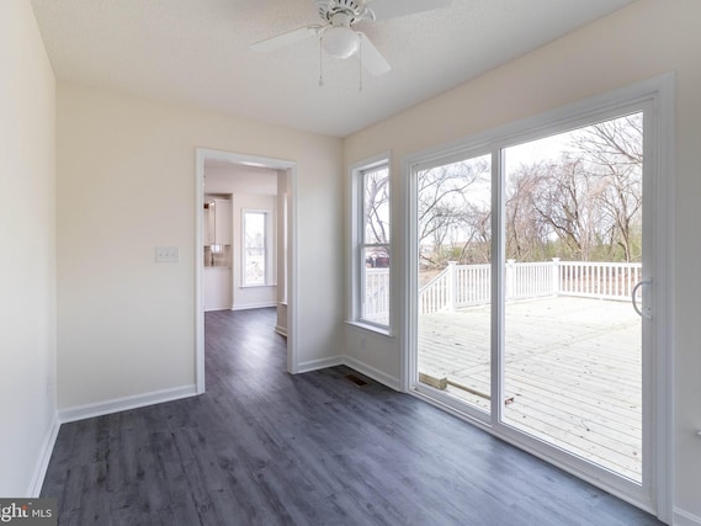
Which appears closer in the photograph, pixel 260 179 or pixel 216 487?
pixel 216 487

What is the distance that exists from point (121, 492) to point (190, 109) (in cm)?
298

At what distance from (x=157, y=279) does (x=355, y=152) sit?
2358 millimetres

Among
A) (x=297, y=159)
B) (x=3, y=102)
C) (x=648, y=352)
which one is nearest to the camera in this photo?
(x=3, y=102)

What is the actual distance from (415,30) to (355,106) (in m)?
1.23

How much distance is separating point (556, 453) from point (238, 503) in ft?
6.13

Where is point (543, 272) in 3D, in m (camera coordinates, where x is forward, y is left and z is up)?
(2.42, -1.30, -0.07)

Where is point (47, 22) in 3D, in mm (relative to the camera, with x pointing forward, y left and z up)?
(2168, 1710, 1360)

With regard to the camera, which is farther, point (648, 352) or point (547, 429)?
point (547, 429)

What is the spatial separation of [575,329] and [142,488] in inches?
107

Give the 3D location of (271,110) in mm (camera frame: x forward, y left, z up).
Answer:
(3441, 720, 1409)

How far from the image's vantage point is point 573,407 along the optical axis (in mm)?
2276

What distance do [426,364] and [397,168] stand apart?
1854mm

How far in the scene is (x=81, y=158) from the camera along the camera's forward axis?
9.80 ft

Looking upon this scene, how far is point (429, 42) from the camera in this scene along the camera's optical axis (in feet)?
7.38

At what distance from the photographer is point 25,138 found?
1.91 metres

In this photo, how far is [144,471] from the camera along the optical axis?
7.47 ft

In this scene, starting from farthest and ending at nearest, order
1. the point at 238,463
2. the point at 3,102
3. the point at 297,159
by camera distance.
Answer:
the point at 297,159 → the point at 238,463 → the point at 3,102

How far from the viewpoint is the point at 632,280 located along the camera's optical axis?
6.31 ft

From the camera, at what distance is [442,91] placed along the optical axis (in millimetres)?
2941

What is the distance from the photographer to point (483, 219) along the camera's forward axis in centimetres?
278

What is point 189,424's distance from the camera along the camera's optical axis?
2.88 meters

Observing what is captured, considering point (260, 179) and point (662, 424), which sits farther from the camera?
point (260, 179)
